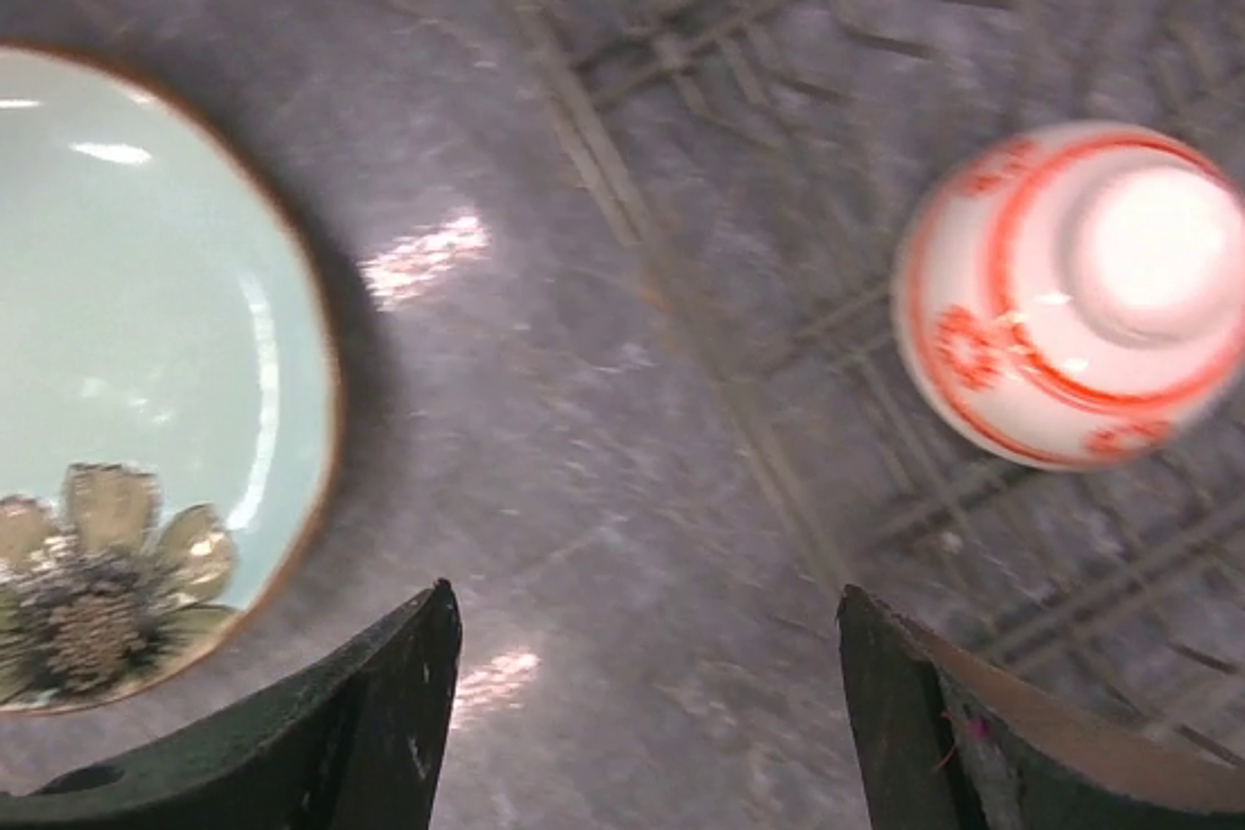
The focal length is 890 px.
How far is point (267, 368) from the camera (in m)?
0.268
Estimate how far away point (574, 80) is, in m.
0.292
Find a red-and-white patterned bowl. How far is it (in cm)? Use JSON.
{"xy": [1081, 280], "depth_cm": 23.9}
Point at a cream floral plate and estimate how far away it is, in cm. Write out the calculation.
Location: (138, 366)
Endpoints: (139, 84), (139, 689)
Apparent size = 689 - 84 = 605 px
True size ≈ 18.0 cm
Distance = focal length × true size / apparent size = 890 × 18.0 / 605 = 26.5 cm
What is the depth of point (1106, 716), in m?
0.323
